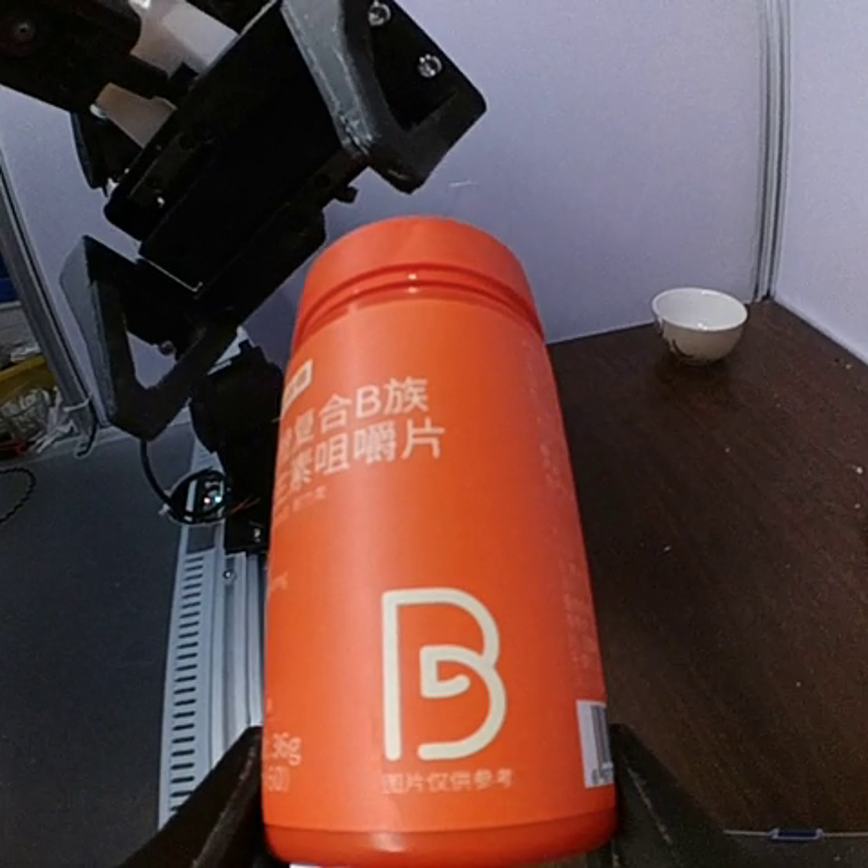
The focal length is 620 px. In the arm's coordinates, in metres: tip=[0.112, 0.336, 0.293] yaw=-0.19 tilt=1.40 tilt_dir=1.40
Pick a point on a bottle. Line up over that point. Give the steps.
Bottle: at (438, 731)
Going straight down, the gripper lands at: (438, 757)
Gap right in the image ≈ 0.004 m
Gap up in the image ≈ -0.012 m (as if seen from straight overhead; perspective puts the point's pixel above the landing spot)
Image right, in the arm's axes = (cos(yaw), sin(yaw)) = (cos(-0.19), sin(-0.19)) = (0.982, -0.189)
Image up, in the arm's axes = (-sin(yaw), cos(yaw)) = (0.189, 0.982)
Move = gap right · image right + gap up · image up = 0.004 · (0.982, -0.189) + (-0.012) · (0.189, 0.982) = (0.002, -0.013) m
Goal = tip + move = (0.112, 0.336) + (0.002, -0.013) = (0.114, 0.323) m
Distance to move = √(0.002² + (-0.013)²) = 0.013 m
Lined up before the move (within 0.02 m)? 0.013 < 0.02, so yes
